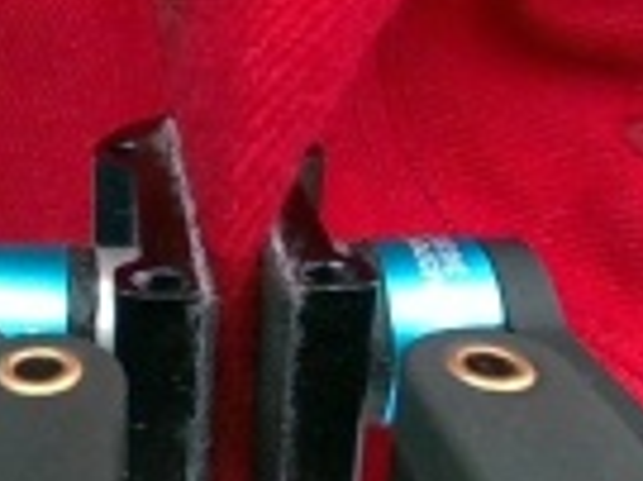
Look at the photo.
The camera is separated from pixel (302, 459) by 89 mm.
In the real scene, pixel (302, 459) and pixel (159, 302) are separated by 18 mm, point to point.
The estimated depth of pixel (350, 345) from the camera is 87 mm.
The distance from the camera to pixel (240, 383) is 93 mm.
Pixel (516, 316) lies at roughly 89 mm from the camera.
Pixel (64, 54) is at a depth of 145 mm.
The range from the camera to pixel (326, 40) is 97 mm.
